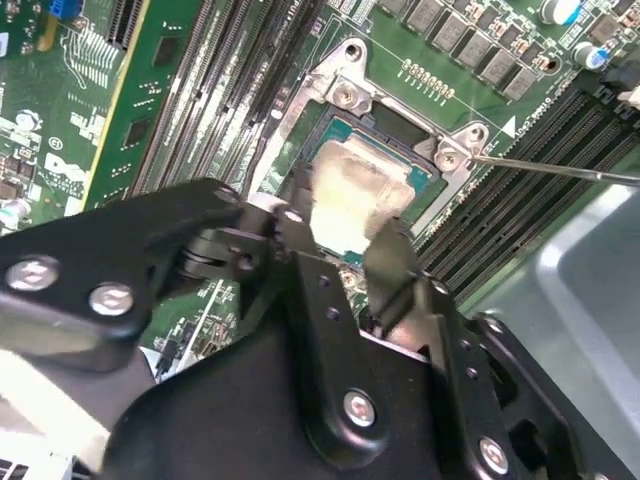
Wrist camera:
Looking at this photo, is the spot at 523,202 or the spot at 175,280 farther from where the picture was taken? The spot at 523,202.
Looking at this photo, is the spot at 102,221 or the spot at 372,99 farther from where the picture was taken? The spot at 372,99.
Looking at this photo, is the spot at 340,233 or the spot at 331,392 farther from where the picture was taken? The spot at 340,233.
distance from camera to the spot at 282,325, in m? 0.079m.
Could you tell me how far apart the spot at 102,221 and the spot at 523,202 really are, in m? 0.157m.
The spot at 175,280 to the spot at 331,392, how far, in m? 0.053m.
